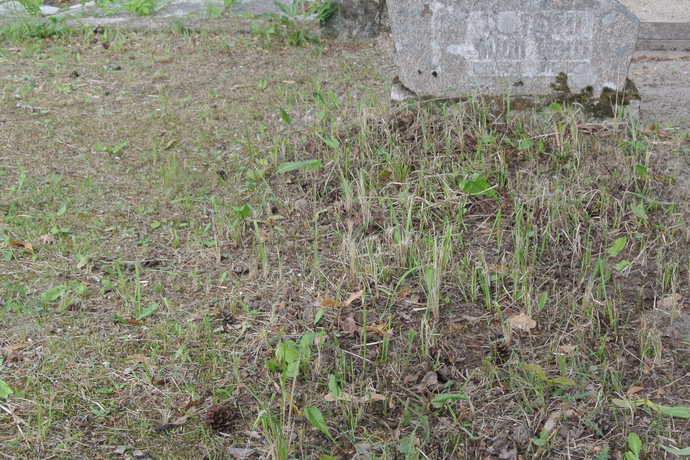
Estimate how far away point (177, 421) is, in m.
1.90
